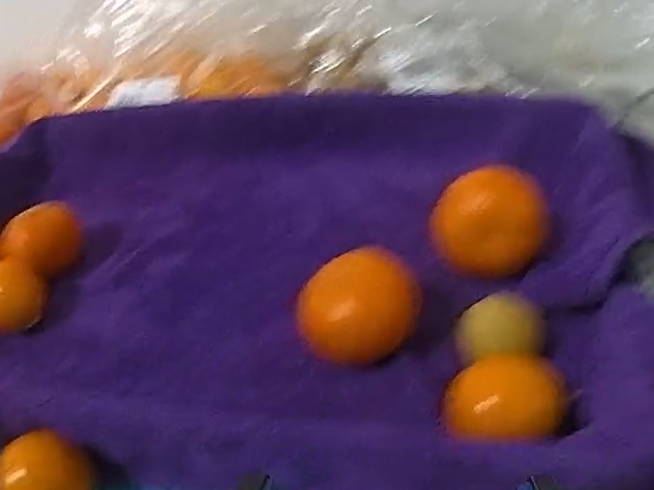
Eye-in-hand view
Prompt: Would the test x > width / 2 evaluate to true for the purple towel at (169,359)?
Options: no | yes
Response: no

Prompt: Which way should the wrist shift in the image, right or left, to go from hovering above the small yellow fruit at (502,327) to hovering above the orange fruit at (359,303)?
Options: right | left
Response: left

Prompt: From which side should air be blown at the small yellow fruit at (502,327) to move it away from the photo's middle, right or left?
Options: right | left
Response: left

